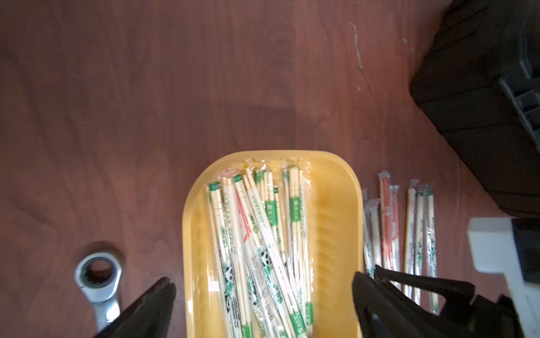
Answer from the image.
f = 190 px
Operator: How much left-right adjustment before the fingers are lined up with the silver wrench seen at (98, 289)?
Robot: left by 144 mm
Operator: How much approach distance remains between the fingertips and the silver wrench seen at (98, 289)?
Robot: 39 mm
